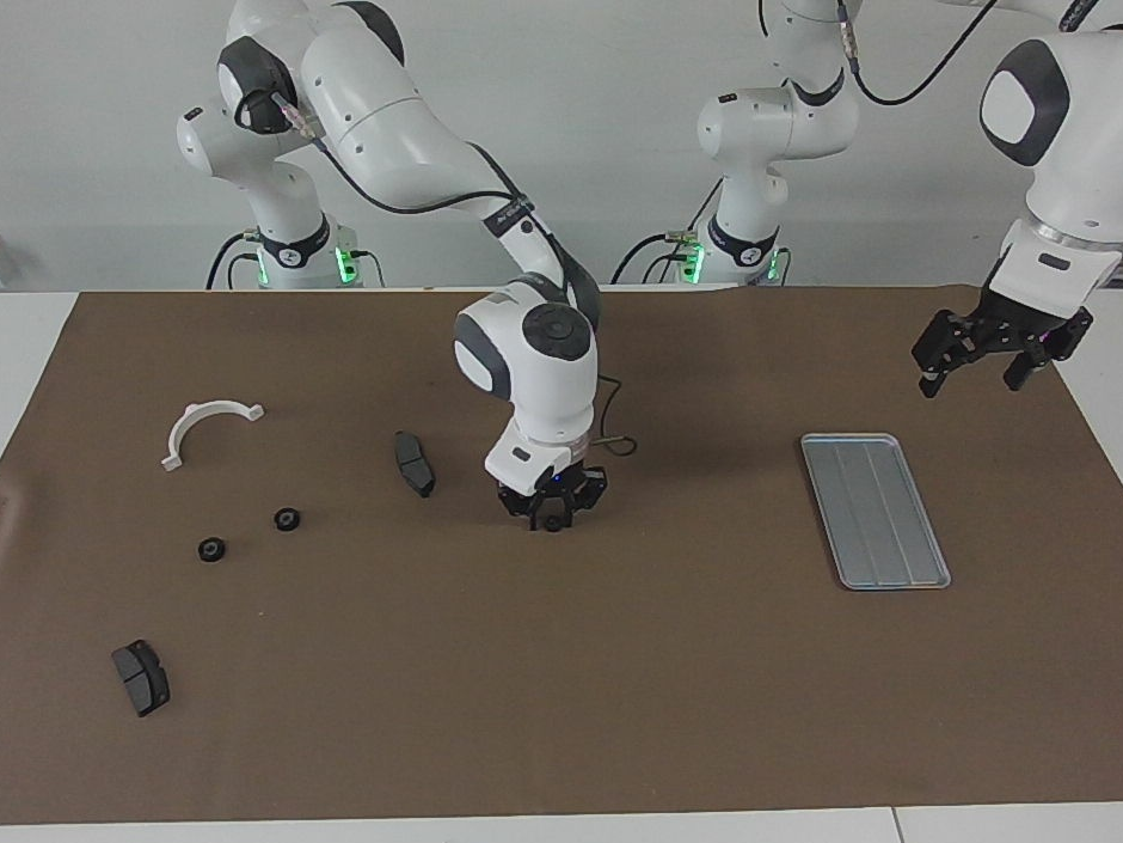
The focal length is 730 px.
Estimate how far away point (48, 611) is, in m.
0.90
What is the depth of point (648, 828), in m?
0.78
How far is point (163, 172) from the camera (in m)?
1.75
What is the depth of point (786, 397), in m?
1.11
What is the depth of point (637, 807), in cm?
78.9
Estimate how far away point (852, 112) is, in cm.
111.9
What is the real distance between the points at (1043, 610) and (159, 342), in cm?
131.2
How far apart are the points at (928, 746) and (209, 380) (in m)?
1.07
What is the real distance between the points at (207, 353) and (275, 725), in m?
0.60
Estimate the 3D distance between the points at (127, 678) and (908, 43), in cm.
184.2
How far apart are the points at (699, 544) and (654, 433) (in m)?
0.18
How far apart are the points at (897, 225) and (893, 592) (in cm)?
139.3
